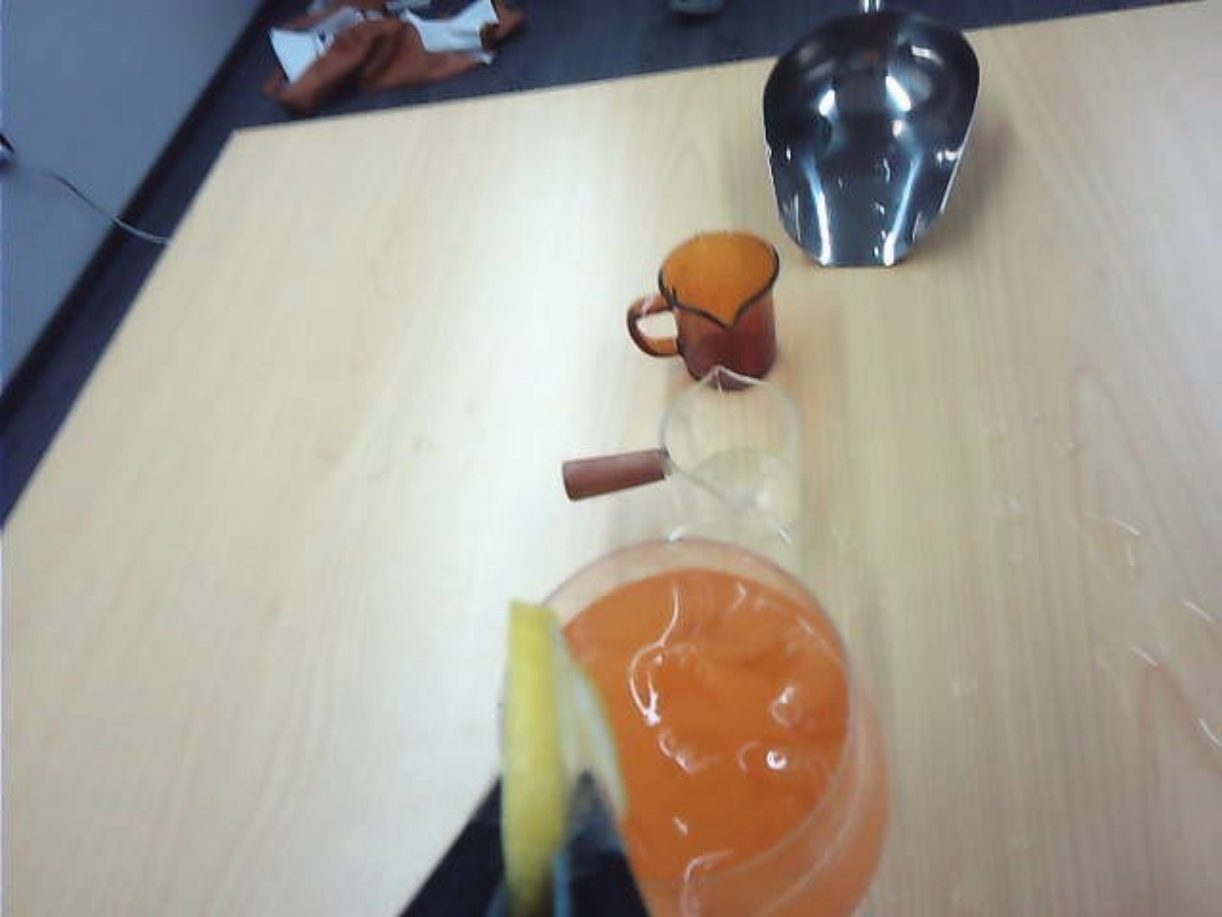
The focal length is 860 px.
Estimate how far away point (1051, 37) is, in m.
0.581
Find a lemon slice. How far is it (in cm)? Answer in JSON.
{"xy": [541, 774], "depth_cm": 9.6}
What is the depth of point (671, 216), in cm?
55.0
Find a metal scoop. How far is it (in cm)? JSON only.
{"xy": [871, 96], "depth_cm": 53.0}
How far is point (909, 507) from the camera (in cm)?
39.5
